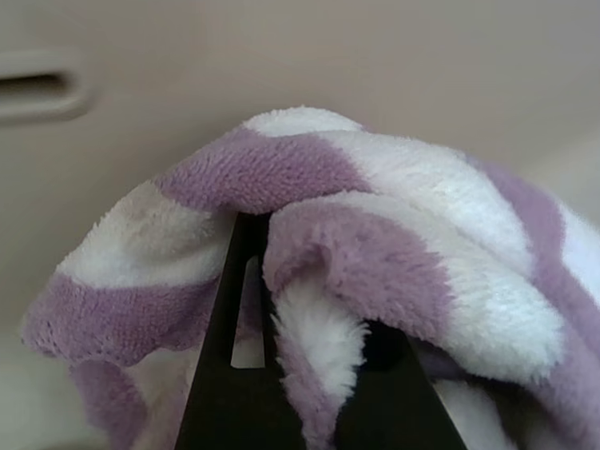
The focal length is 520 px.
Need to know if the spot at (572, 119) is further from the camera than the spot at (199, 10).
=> yes
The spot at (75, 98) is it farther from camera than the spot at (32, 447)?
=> no
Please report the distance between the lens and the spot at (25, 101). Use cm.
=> Roughly 12.0 cm from the viewpoint.
